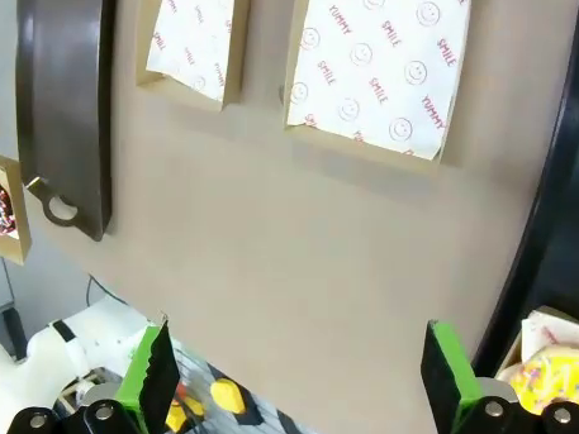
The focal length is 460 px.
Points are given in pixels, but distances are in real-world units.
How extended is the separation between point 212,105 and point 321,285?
0.193 m

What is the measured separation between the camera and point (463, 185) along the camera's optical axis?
1.026 feet

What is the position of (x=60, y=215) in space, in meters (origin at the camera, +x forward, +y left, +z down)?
(0.700, 0.381, -0.001)

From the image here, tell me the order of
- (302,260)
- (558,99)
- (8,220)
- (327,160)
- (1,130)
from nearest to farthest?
(558,99) → (327,160) → (302,260) → (8,220) → (1,130)

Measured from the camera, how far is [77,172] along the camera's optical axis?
0.632 meters

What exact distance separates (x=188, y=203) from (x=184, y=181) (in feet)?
0.079

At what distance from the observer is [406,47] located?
0.308 meters

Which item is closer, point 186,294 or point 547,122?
point 547,122

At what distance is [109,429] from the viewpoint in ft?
0.281

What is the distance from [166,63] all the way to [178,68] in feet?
0.058

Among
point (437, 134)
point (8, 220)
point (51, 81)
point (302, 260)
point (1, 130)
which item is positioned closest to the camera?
point (437, 134)

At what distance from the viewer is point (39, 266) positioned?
303.1 centimetres

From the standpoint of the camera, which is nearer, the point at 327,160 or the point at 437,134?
the point at 437,134

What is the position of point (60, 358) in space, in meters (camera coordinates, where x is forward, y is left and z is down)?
(0.726, 0.409, 0.255)

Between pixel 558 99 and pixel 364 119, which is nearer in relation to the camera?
pixel 558 99

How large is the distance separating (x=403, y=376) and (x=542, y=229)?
0.618 ft

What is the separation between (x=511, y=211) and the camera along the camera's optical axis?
0.971 ft

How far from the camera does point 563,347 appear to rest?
26.2 cm

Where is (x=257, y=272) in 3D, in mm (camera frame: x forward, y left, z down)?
(461, 32, 56)

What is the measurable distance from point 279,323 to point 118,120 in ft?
1.027

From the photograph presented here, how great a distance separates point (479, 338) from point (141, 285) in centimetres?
44.7

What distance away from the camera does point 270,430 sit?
0.766 meters

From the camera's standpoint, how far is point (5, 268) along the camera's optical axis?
3.659m
